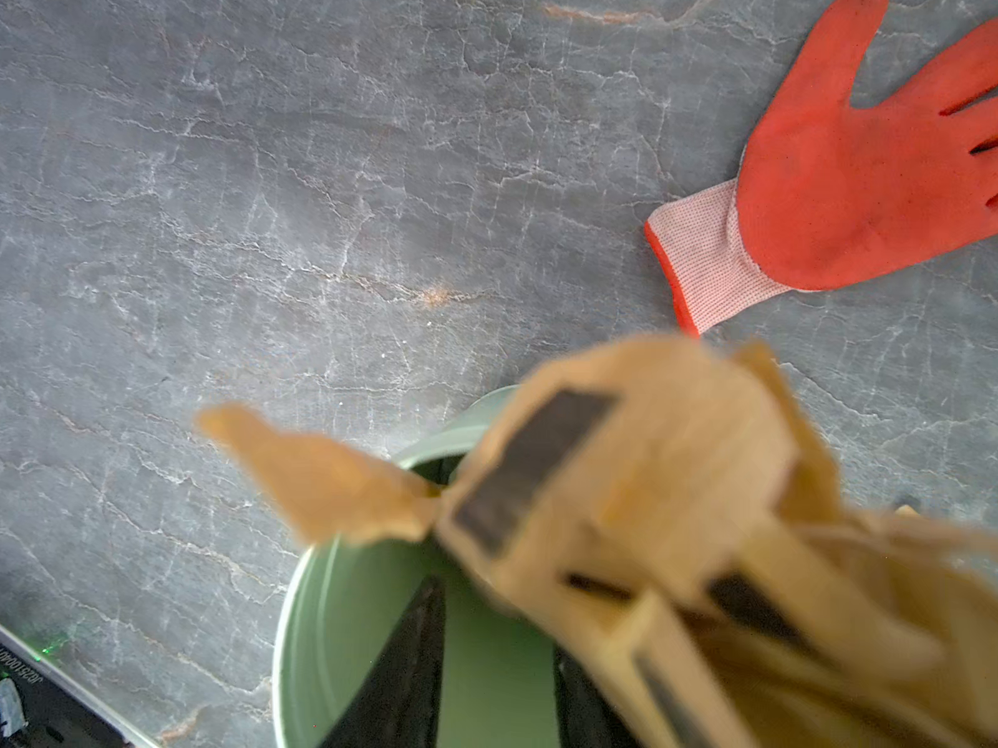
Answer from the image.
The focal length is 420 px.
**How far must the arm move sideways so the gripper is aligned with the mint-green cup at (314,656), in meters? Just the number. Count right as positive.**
-0.047

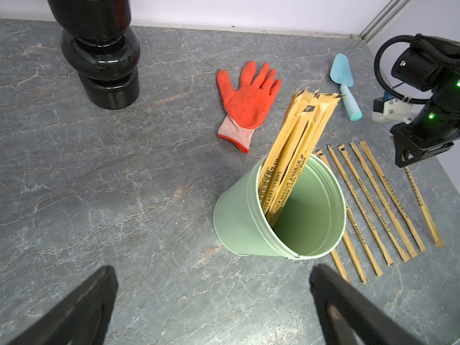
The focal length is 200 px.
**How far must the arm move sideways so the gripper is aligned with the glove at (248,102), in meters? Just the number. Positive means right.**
+0.081

